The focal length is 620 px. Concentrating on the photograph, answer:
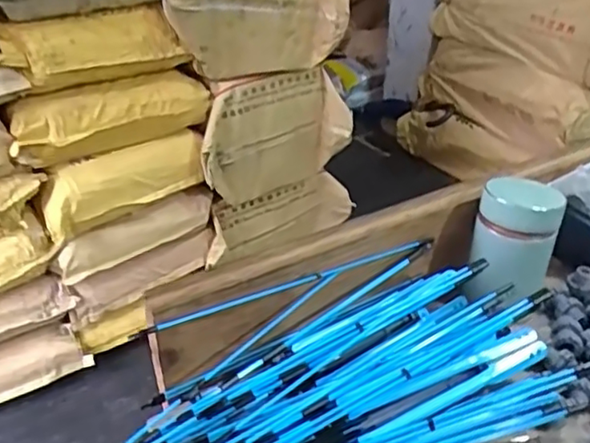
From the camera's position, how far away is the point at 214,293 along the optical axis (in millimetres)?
427

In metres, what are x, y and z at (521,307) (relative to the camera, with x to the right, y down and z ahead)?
(0.153, 0.058, 0.421)

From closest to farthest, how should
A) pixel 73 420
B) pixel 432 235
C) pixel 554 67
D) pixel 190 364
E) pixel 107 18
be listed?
pixel 190 364, pixel 432 235, pixel 107 18, pixel 73 420, pixel 554 67

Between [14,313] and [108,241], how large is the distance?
242mm

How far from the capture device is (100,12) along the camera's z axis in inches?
47.69

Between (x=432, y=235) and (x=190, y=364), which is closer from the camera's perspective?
(x=190, y=364)

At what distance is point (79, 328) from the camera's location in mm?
1418

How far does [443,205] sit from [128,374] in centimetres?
112.9

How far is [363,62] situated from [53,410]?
1979 mm

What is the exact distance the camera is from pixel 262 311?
0.460 metres

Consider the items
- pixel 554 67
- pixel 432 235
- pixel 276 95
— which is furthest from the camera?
pixel 554 67

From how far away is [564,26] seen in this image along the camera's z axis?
180.5 centimetres

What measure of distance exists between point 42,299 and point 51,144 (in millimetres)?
339

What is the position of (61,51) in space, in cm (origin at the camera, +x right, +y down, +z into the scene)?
(-45.7, -33.1, 121.6)

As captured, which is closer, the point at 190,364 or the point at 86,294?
the point at 190,364

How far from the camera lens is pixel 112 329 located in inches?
58.24

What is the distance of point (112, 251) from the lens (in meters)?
1.398

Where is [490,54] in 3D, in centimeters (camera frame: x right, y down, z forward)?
(64.5, -55.0, 204.7)

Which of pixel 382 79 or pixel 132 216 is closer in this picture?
pixel 132 216

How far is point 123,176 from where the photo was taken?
1370 mm

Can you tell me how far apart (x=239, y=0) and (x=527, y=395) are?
115.9cm

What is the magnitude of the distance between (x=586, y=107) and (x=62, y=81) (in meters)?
1.394

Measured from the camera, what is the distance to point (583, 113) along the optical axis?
176.3 centimetres
